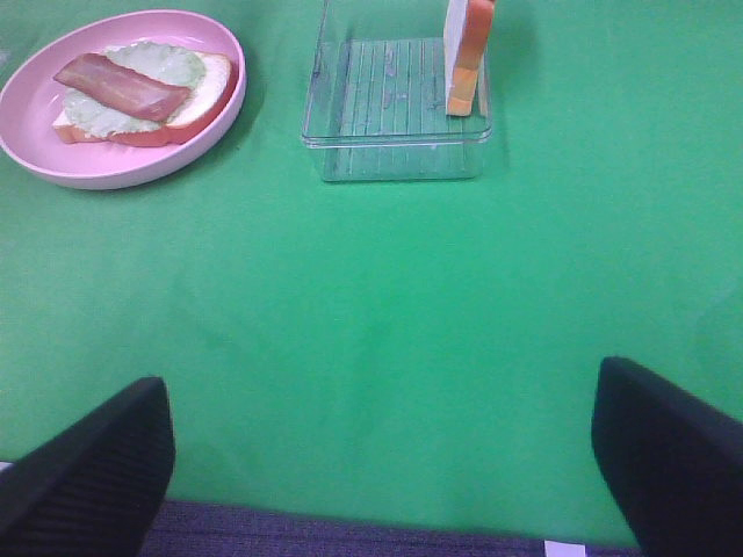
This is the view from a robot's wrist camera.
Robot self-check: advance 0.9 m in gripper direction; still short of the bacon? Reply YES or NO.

NO

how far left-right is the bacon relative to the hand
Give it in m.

I'd say 0.175 m left.

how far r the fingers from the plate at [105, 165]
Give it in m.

It's 0.410 m.

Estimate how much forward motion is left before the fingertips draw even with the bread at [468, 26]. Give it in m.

Around 0.319 m forward.

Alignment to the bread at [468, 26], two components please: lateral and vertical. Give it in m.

Shift 0.071 m right and 0.078 m up.

